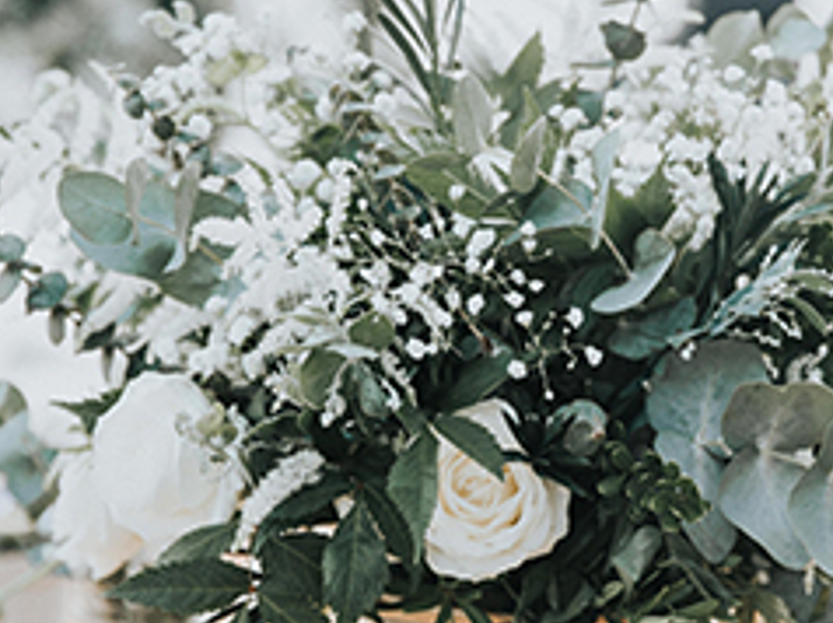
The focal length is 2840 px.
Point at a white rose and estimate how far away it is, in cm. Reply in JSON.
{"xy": [162, 463], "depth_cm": 102.9}
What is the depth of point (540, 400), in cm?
104.3
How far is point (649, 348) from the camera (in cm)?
102.6
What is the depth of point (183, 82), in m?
1.106
